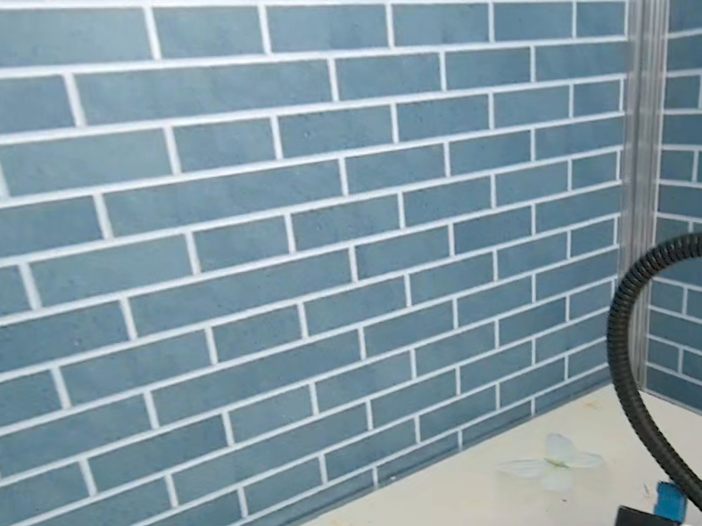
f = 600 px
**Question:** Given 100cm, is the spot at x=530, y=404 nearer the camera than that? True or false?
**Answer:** true

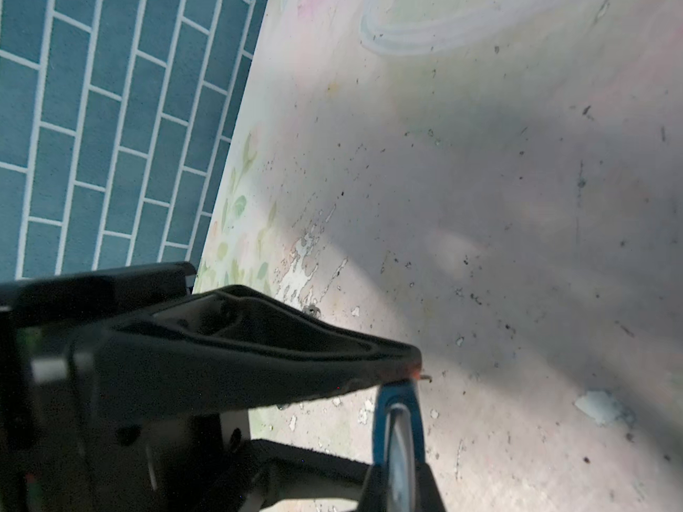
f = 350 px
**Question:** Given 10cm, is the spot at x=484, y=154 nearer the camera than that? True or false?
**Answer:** false

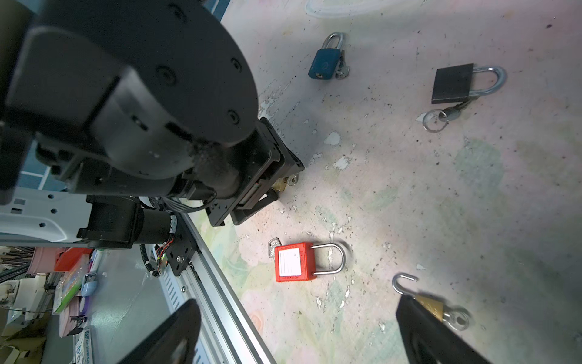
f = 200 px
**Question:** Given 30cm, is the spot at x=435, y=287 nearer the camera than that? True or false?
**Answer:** true

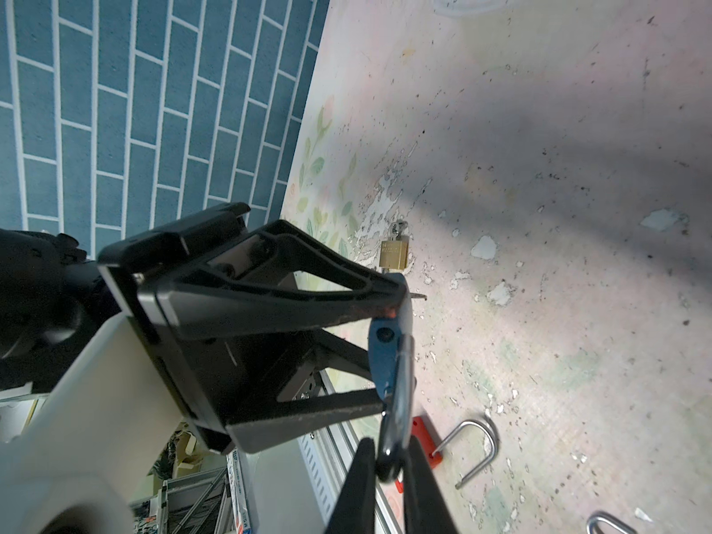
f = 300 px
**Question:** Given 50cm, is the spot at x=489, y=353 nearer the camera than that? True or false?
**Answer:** true

